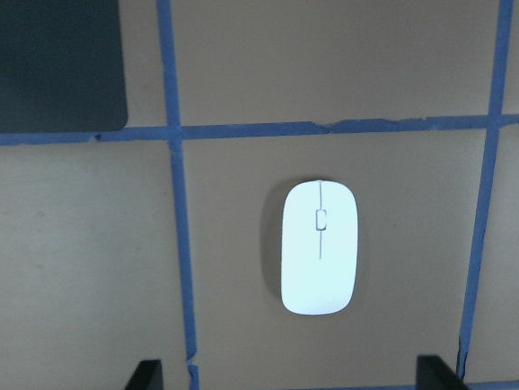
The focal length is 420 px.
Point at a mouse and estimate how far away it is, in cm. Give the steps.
Position in the image: (321, 210)
Edge pixels: (282, 246), (357, 248)
Size in pixels = √((357 − 282)² + (248 − 246)²) = 75 px
Physical size ≈ 5.9 cm
Depth = focal length × physical size ÷ size in pixels = 420 × 5.9 ÷ 75 = 33.0 cm
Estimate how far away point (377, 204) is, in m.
0.33
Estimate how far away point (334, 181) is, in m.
0.33
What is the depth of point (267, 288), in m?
0.35
